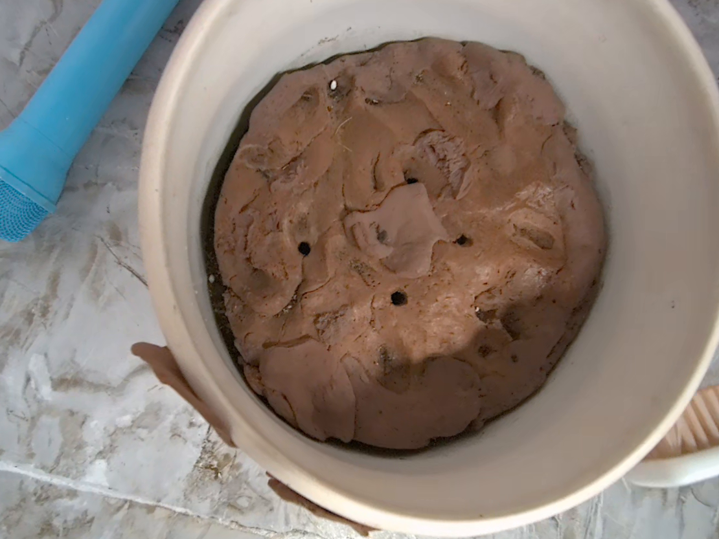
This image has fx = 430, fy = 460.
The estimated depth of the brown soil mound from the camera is 7.7 in.
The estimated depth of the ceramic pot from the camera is 6.2 in.
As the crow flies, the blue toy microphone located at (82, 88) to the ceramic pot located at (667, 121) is 11.8 in.
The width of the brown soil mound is 6.7 in.
